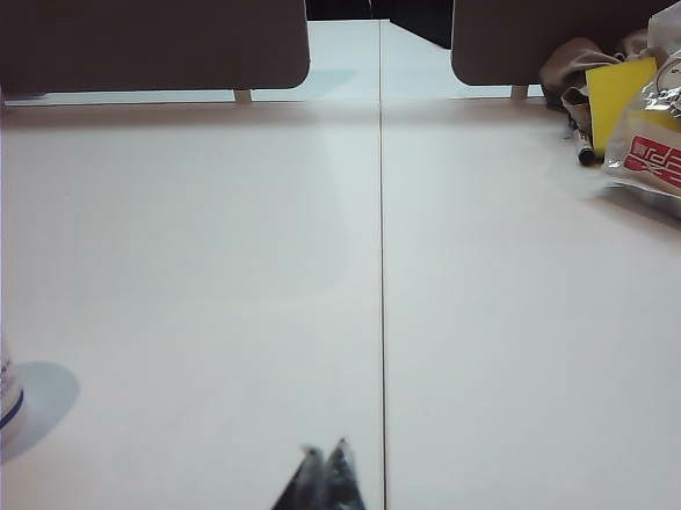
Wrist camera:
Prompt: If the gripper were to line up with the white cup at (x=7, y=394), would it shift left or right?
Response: left

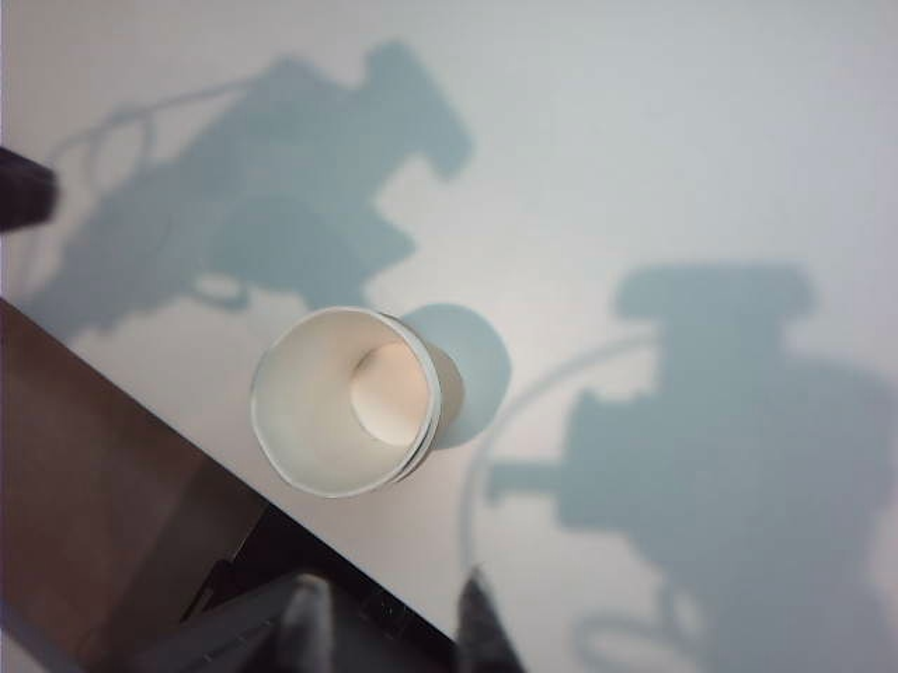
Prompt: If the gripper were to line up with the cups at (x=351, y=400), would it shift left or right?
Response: left

